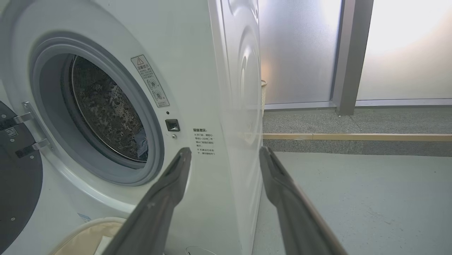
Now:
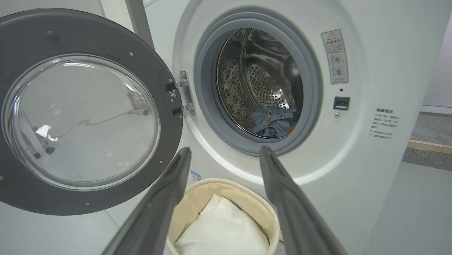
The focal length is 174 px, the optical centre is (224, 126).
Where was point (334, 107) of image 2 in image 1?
[169, 129]
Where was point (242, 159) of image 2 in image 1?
[121, 191]
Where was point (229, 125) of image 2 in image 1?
[104, 155]
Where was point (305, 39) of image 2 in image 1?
[121, 64]
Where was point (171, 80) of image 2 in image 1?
[4, 116]
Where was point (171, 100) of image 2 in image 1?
[12, 140]
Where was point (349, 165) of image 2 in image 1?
[197, 182]
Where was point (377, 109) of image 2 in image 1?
[194, 130]
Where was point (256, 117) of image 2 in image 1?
[139, 140]
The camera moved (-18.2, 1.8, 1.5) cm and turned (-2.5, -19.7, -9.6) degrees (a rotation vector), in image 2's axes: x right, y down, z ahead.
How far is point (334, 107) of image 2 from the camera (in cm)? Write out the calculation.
In image 1: (169, 129)
Lens distortion: small
Without the rotation = (169, 129) rotated by (2.5, 19.7, 9.6) degrees = (231, 118)
Parallax in x = 231 − 334 = -103 px
Pixels from centre = 231 − 224 = 7 px
Depth = (focal length × move right − pixels from centre × move ahead) ÷ parallax = (174 × (-18.2) − 7 × 1.5) ÷ (-103) = (-3166.8 − 10.5) ÷ (-103) = -3177.3 ÷ (-103) = 30.8 cm
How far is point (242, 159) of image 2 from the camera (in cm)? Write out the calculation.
In image 1: (121, 191)
Lens distortion: small
Without the rotation = (121, 191) rotated by (2.5, 19.7, 9.6) degrees = (184, 164)
Parallax in x = 184 − 242 = -58 px
Pixels from centre = 184 − 224 = -40 px
Depth = (focal length × move right − pixels from centre × move ahead) ÷ parallax = (174 × (-18.2) − (-40) × 1.5) ÷ (-58) = (-3166.8 − (-60)) ÷ (-58) = -3106.8 ÷ (-58) = 53.6 cm
